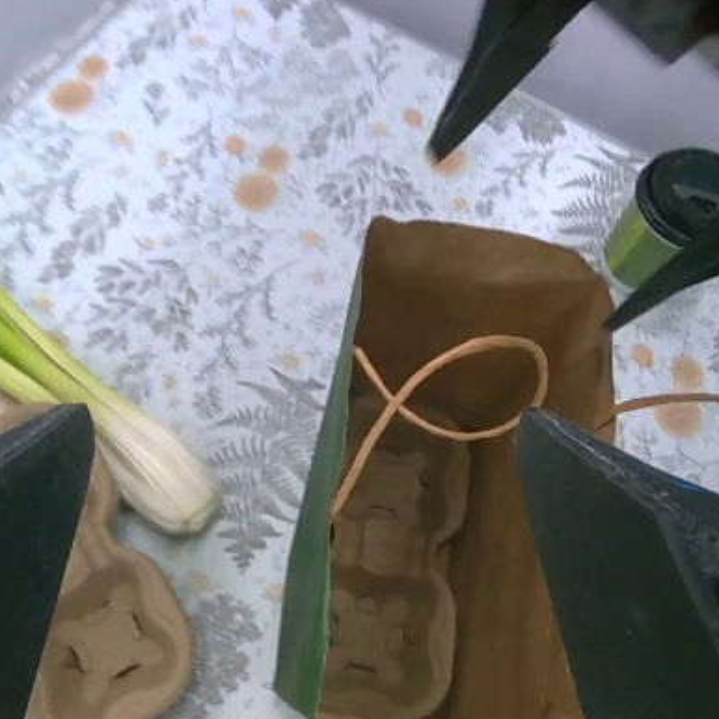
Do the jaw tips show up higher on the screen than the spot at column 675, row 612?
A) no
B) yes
B

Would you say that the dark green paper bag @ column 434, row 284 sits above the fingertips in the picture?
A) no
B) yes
B

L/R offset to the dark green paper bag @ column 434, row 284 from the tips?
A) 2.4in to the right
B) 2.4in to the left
A

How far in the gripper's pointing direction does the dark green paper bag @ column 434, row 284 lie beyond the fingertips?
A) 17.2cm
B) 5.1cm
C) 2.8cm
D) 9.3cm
A

